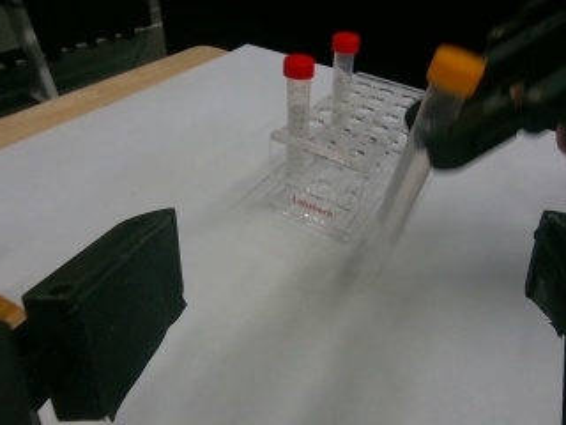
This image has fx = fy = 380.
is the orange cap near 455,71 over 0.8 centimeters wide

yes

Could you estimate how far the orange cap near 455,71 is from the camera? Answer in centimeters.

That's 15.1 centimeters.

